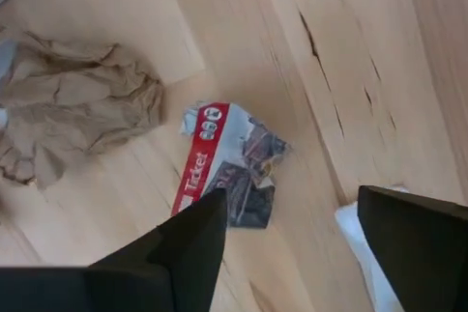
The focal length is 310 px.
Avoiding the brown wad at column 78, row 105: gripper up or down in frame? down
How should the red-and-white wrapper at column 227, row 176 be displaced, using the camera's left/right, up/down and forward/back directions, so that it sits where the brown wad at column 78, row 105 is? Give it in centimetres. left by 8, then up by 4, then back by 1
